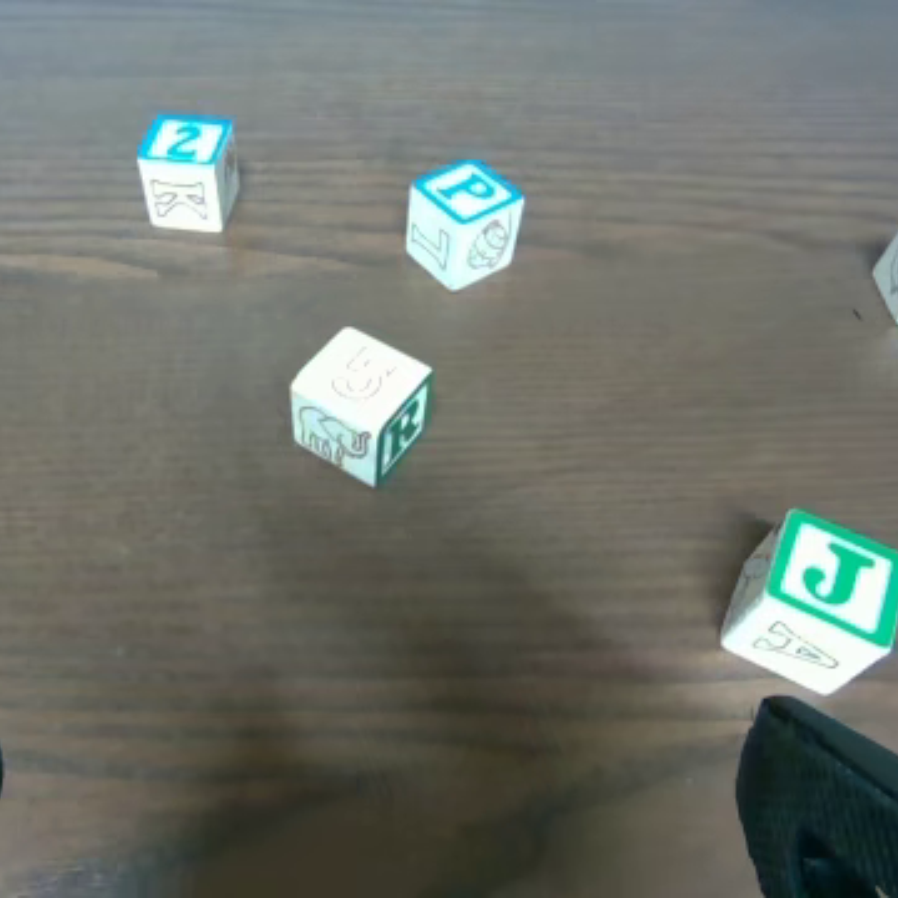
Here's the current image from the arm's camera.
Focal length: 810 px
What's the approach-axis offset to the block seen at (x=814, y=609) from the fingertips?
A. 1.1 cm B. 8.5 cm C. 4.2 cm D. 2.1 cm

B.

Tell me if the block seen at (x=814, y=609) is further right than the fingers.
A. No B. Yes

B.

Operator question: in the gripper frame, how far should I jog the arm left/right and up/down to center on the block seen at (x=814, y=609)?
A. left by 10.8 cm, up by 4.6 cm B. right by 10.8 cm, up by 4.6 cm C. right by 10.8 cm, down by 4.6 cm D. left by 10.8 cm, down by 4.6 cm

C.

